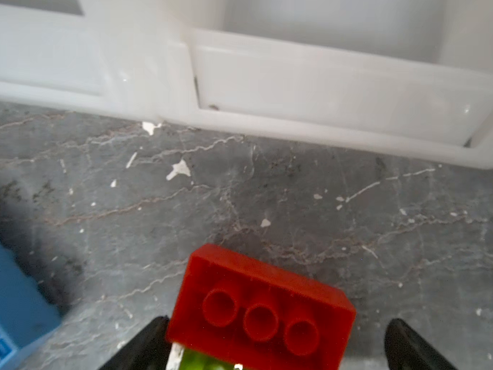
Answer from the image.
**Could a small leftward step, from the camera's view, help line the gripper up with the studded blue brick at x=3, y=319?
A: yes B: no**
A

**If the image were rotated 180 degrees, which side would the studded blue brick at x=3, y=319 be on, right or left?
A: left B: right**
B

